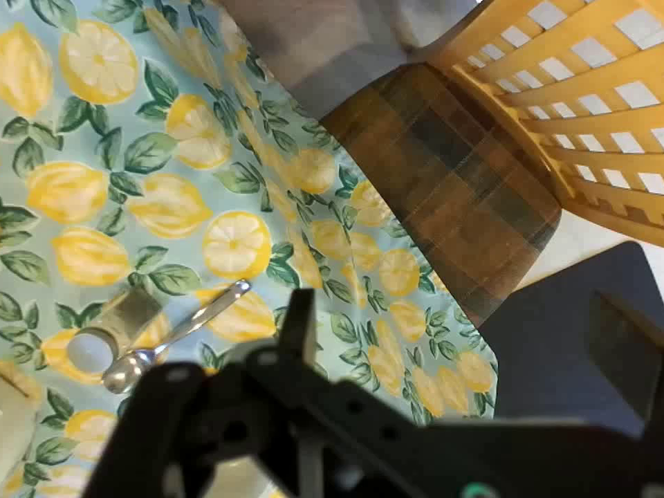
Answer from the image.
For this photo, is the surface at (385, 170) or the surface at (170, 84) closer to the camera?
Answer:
The surface at (170, 84) is closest.
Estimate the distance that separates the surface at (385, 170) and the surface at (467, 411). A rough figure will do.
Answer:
Just about 0.40 m.
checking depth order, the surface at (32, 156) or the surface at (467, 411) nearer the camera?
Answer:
The surface at (32, 156) is the nearer one.
